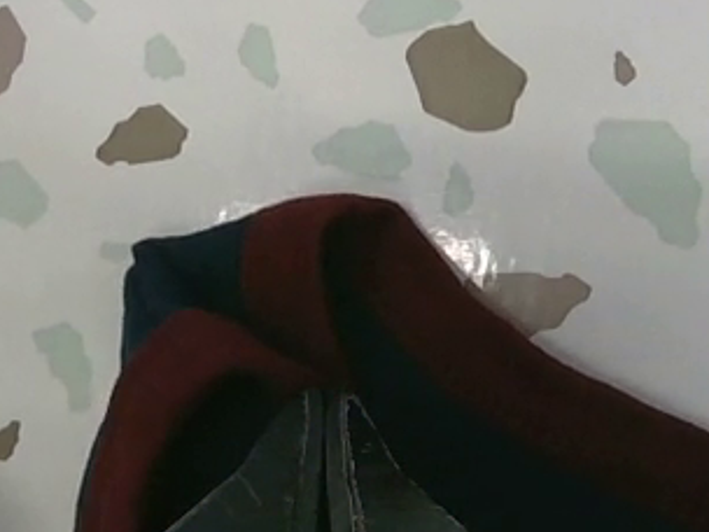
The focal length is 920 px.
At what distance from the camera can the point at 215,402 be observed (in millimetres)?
149

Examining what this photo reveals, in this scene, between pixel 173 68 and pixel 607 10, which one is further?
pixel 173 68

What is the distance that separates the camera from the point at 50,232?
18.0 cm

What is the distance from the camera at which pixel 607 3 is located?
0.145 metres

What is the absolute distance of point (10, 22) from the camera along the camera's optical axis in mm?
186

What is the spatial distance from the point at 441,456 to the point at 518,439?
0.013 meters

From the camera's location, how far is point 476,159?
0.495 feet

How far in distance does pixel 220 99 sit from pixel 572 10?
6.3cm

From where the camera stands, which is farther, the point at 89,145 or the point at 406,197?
the point at 89,145

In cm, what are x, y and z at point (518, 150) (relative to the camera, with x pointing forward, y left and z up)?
(14.8, -2.6, 1.8)

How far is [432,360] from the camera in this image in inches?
5.75

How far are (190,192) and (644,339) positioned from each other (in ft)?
0.274

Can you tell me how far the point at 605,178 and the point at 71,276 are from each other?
10.1cm

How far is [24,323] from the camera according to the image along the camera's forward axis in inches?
7.12

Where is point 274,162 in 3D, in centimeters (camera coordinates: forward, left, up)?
(16.4, 1.4, 1.8)

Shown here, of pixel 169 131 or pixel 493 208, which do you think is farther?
pixel 169 131

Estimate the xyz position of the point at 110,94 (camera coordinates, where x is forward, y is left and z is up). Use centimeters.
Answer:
(17.6, 4.7, 3.3)

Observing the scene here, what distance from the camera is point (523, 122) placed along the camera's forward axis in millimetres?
149

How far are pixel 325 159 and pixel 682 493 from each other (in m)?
0.078

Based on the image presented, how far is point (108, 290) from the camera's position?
17.4 centimetres

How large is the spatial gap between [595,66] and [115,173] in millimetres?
89
